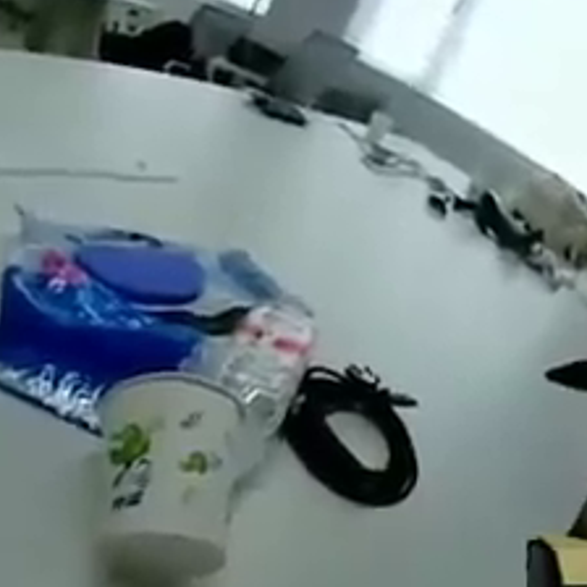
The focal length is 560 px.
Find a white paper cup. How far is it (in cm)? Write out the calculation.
Location: (169, 423)
Edge pixels: (108, 475), (234, 475)
Size in pixels = 234 - 108 = 126 px
Real size ≈ 5.5 cm
Depth = focal length × real size / size in pixels = 560 × 5.5 / 126 = 24.4 cm
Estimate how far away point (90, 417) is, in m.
0.31
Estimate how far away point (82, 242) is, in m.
0.45
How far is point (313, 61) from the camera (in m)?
2.20
